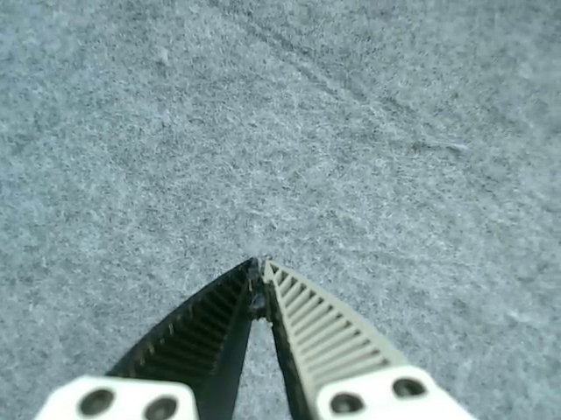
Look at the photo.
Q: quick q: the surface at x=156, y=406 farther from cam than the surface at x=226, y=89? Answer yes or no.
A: No
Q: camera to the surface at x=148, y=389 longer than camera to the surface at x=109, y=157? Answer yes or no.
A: No
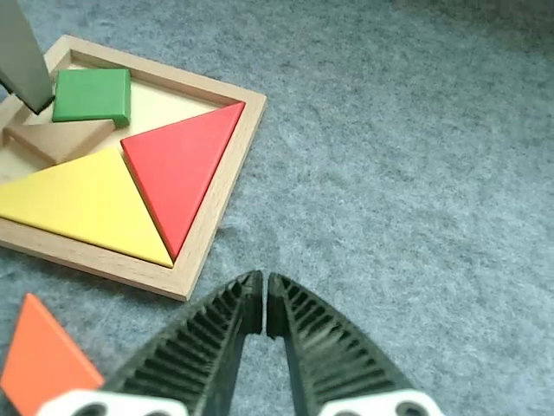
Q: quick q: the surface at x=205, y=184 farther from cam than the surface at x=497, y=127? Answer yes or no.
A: No
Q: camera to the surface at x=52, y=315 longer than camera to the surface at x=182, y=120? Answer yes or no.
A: No
